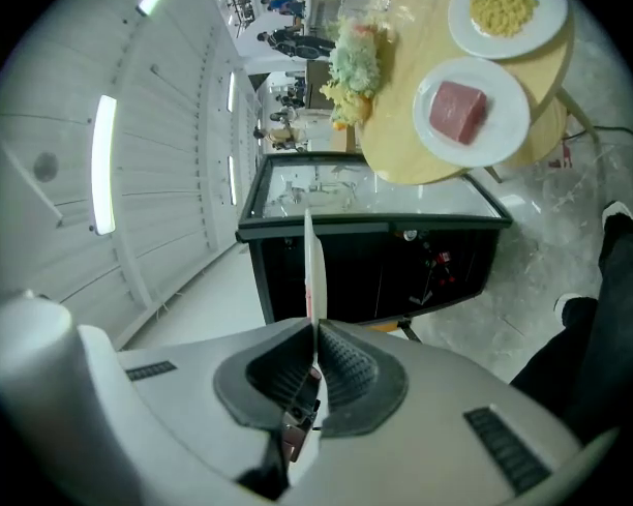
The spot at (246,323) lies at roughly 1.51 m from the camera.
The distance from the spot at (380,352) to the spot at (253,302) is 2.04 m.
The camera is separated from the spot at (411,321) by 1.25 m.
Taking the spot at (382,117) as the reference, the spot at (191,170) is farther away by 1.94 m.
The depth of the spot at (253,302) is 1.85 m.
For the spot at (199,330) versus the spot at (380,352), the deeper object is the spot at (199,330).
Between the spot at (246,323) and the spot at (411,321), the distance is 1.63 m.
